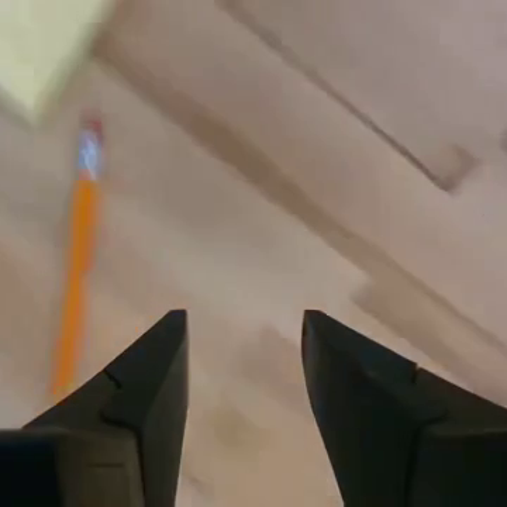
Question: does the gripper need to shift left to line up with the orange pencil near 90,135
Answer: Yes.

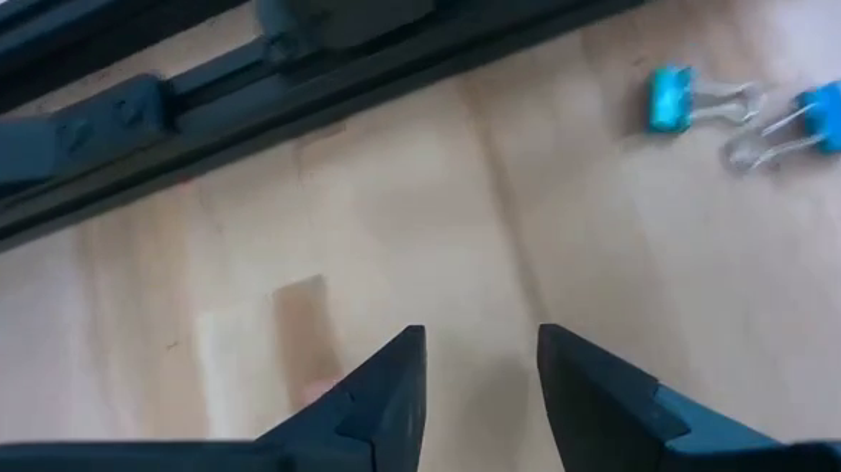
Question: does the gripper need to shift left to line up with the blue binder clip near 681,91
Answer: No.

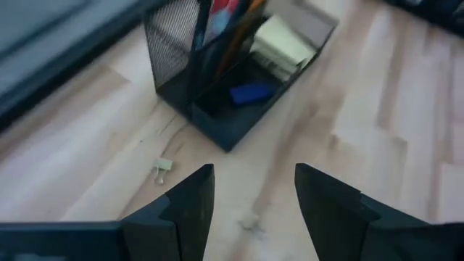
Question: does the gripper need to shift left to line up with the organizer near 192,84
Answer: Yes.

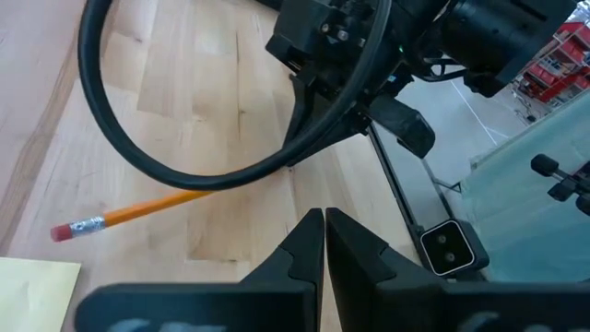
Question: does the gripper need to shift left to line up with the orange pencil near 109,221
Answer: Yes.

